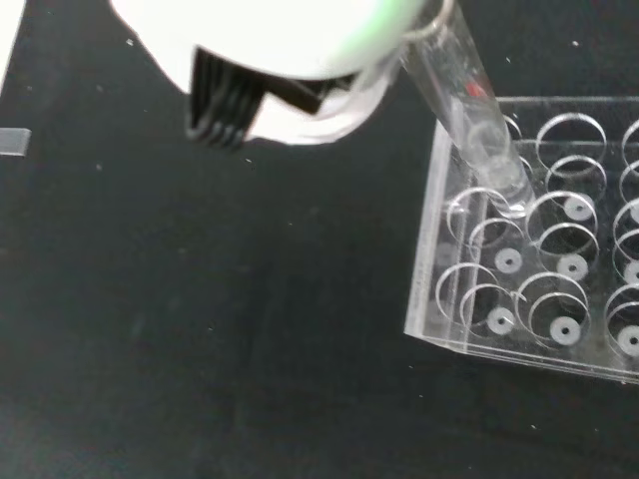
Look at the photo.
Distance of the point at (x=544, y=219) from the lens?
[A] 41.4 cm
[B] 24.7 cm
[C] 69.4 cm
[D] 14.7 cm
[B] 24.7 cm
Distance of the point at (x=209, y=214) from the lens?
[A] 92.4 cm
[B] 19.1 cm
[C] 54.6 cm
[D] 32.3 cm
[D] 32.3 cm
Distance of the point at (x=624, y=216) from the lens?
[A] 40.7 cm
[B] 23.5 cm
[C] 70.3 cm
[D] 121.4 cm
[B] 23.5 cm
Distance of the point at (x=19, y=293) from the lens?
[A] 312.1 cm
[B] 74.7 cm
[C] 152.7 cm
[D] 36.6 cm
[D] 36.6 cm
